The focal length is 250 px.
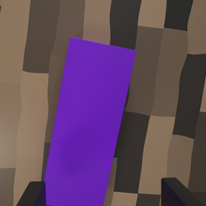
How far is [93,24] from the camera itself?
188 mm

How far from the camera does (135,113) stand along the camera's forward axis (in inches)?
7.93

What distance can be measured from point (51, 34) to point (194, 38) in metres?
0.110

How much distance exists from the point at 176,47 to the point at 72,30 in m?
0.081

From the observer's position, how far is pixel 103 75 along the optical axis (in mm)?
166

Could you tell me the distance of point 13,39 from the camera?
183 mm

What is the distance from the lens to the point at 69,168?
0.563ft

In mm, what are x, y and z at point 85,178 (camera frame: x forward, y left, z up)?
(174, 12, -52)

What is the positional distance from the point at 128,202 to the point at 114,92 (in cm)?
10.0

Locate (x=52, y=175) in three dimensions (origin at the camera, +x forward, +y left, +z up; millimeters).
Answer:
(171, 35, -50)

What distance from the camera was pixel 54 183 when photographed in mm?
172

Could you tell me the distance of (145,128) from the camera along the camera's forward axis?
0.204 m

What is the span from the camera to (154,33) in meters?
0.195

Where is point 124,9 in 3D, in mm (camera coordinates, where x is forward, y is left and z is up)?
(190, -16, 70)

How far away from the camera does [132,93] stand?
19.9 centimetres
